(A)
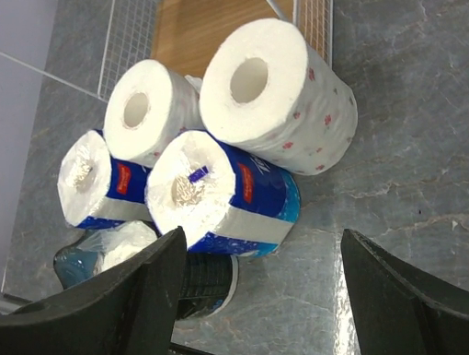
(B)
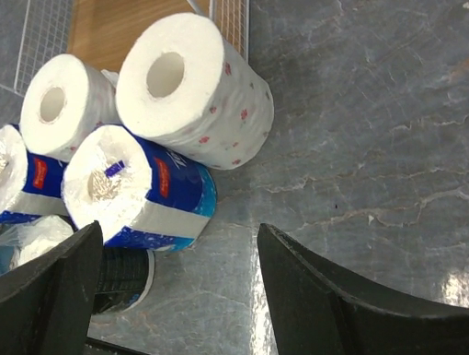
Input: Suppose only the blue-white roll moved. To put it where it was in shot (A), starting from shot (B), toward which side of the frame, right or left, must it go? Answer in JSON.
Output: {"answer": "right"}
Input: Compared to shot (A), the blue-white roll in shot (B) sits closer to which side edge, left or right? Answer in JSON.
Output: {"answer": "left"}
